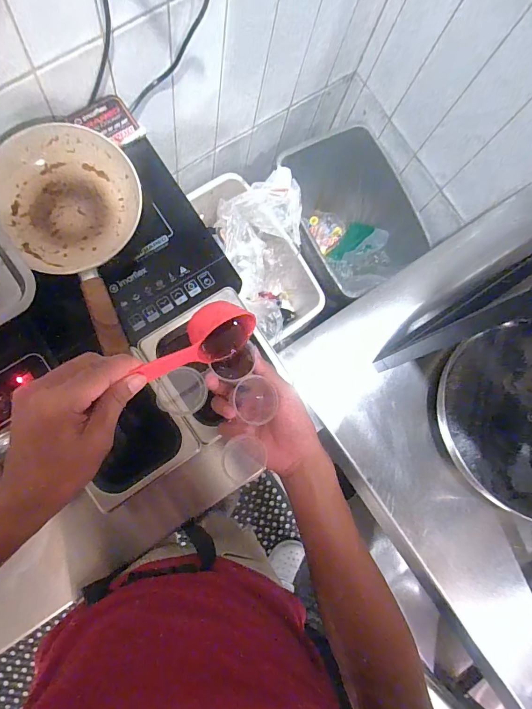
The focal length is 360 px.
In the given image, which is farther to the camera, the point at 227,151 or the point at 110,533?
the point at 227,151

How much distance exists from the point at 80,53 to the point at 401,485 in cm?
77.1

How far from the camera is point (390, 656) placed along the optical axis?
32.3 cm

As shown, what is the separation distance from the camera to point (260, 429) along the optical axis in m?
0.39

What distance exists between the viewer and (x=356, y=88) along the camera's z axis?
3.369ft

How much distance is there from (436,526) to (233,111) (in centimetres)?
87.0

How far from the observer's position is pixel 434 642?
113.0 cm

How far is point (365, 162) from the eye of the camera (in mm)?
1089

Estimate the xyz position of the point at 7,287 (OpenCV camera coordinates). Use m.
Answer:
(-0.331, -0.081, 0.440)

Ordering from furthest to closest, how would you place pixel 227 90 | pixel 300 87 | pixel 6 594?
1. pixel 300 87
2. pixel 227 90
3. pixel 6 594

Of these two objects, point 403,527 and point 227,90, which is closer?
point 403,527

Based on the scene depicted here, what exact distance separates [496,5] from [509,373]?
594mm

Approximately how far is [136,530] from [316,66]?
0.99 m

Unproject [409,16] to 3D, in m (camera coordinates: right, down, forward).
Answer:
(0.258, -0.627, 0.863)

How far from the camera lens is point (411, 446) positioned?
62.3 cm

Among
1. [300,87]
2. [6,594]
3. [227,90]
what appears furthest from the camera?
[300,87]

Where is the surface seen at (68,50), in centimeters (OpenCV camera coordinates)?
(-26.1, -38.1, 50.8)

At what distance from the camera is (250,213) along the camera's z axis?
92.1 cm

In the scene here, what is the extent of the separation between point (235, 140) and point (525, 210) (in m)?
0.60

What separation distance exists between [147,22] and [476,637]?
3.400ft

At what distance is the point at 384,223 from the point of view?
3.647 ft

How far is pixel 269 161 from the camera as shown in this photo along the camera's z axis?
3.469 ft

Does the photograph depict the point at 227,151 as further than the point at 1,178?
Yes
